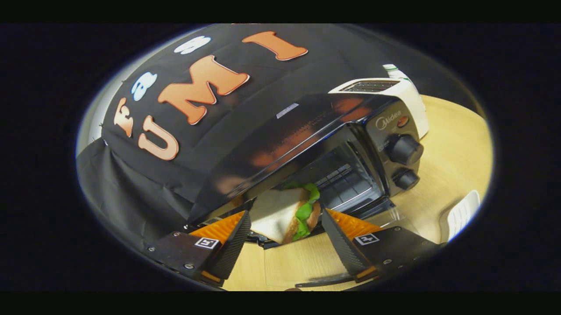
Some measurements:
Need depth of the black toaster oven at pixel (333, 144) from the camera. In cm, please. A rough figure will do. It's 11 centimetres away.
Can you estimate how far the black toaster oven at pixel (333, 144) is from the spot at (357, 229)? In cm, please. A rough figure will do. The distance is about 8 centimetres.
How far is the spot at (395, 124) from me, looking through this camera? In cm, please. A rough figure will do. It's 9 centimetres away.
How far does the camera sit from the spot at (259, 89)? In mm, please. Maybe 449 millimetres.
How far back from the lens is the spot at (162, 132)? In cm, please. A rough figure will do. The spot at (162, 132) sits about 49 centimetres away.
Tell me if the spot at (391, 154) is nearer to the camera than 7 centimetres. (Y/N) N
